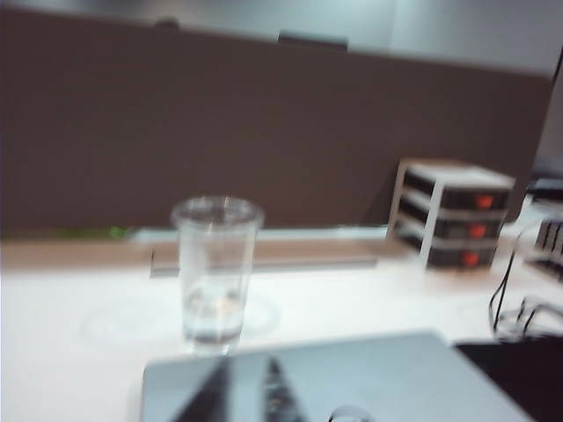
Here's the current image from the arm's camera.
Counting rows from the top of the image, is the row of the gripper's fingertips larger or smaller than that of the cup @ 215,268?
Larger.

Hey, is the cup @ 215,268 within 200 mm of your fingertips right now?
no

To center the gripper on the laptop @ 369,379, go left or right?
Right!

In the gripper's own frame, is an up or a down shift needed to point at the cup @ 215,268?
Down.

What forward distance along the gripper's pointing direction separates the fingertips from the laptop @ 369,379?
19.3 cm.

